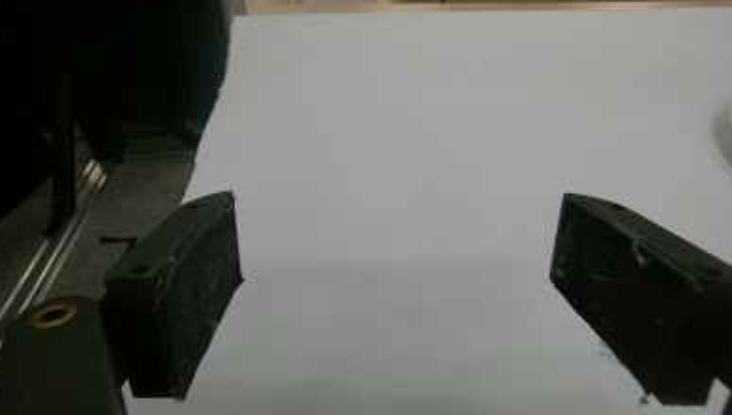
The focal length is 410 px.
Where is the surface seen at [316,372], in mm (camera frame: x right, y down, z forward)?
(-16, 54, 133)

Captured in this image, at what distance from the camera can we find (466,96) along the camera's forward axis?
27.0cm

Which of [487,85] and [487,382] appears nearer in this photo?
[487,382]

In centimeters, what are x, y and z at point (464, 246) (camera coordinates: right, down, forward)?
(4.2, 1.7, 17.5)

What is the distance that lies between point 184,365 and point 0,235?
1.545 meters

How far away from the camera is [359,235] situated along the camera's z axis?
17.7 centimetres

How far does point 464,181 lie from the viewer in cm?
20.7

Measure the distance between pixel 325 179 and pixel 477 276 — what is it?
86mm

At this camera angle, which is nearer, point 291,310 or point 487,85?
point 291,310

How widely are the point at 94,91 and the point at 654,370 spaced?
148.8 cm

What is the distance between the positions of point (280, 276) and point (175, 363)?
92mm

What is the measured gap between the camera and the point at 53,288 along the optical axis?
3.504ft

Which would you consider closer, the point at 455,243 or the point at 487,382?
the point at 487,382

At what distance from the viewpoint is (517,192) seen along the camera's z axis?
0.202 m

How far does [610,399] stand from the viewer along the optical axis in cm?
13.0

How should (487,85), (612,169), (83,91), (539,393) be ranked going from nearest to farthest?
(539,393) → (612,169) → (487,85) → (83,91)

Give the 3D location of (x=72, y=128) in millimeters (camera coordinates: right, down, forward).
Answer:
(-823, -221, 1112)

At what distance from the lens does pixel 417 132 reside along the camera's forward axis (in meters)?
0.237

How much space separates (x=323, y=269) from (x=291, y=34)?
24.6cm

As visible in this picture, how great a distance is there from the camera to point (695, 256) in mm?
71

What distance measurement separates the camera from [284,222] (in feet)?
0.593

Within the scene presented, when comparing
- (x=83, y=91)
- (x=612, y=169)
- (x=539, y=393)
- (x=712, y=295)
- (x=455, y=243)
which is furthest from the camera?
(x=83, y=91)

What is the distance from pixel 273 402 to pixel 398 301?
5.6cm
